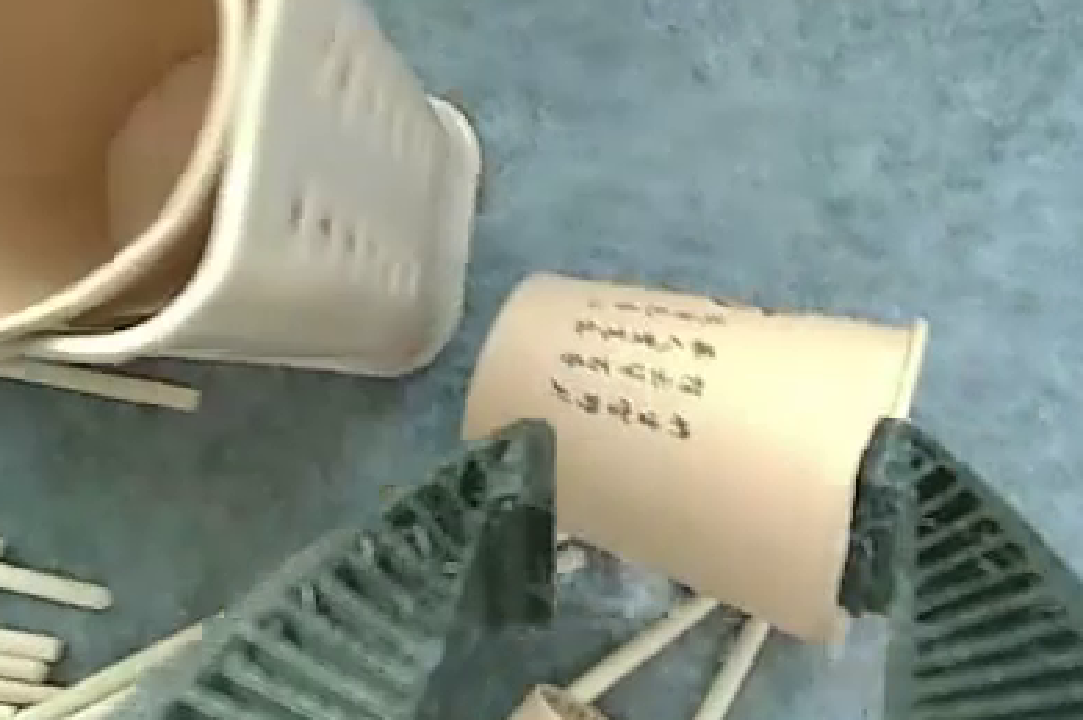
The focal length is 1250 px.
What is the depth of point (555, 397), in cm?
25.3
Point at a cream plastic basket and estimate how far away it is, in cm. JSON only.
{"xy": [333, 261], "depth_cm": 20.9}
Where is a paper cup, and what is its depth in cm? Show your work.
Pixel: (715, 425)
Opposite edges: (638, 562), (717, 302)
Size in the image = √((717 − 638)² + (562 − 302)²) = 272 px
Actual size ≈ 5.6 cm
Depth = focal length × actual size / size in the image = 1250 × 5.6 / 272 = 25.7 cm
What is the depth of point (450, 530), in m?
0.112
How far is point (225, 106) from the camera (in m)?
0.159
